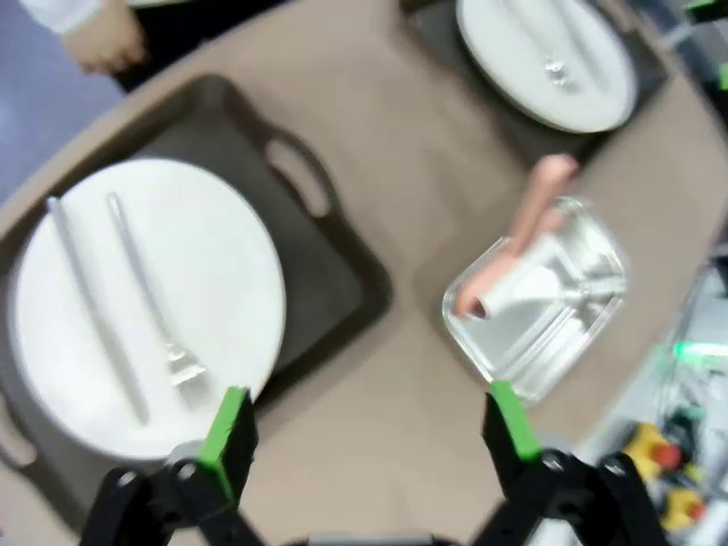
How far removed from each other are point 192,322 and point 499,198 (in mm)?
315

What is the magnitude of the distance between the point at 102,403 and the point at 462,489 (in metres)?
0.340

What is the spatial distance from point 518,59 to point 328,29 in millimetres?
225

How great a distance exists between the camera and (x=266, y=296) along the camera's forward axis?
327mm

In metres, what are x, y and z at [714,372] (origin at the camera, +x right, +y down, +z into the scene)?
(0.673, 0.178, 0.570)

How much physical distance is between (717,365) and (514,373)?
55.5cm

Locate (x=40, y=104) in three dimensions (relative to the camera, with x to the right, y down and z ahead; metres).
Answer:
(-1.153, -0.627, 1.057)

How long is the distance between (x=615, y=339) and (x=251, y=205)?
41.6cm

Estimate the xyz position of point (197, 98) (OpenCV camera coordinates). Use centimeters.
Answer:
(-15.7, -17.1, 34.5)

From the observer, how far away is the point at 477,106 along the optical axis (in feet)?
1.351

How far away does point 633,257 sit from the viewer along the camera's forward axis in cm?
43.0

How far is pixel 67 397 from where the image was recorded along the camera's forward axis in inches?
11.26

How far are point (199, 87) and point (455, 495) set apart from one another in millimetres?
458

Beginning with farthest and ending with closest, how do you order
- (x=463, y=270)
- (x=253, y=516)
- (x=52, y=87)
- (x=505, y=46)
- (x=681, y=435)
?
(x=52, y=87)
(x=681, y=435)
(x=505, y=46)
(x=463, y=270)
(x=253, y=516)

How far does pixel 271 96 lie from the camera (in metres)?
0.373

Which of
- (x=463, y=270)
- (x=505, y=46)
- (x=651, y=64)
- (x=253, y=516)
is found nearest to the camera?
(x=253, y=516)

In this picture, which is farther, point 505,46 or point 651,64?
point 651,64

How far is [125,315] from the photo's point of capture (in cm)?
31.2

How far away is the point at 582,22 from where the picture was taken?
1.491 feet

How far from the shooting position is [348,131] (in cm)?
38.2

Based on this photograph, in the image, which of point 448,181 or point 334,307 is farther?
point 448,181

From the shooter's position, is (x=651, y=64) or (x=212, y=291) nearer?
(x=212, y=291)

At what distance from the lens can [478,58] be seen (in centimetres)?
40.9
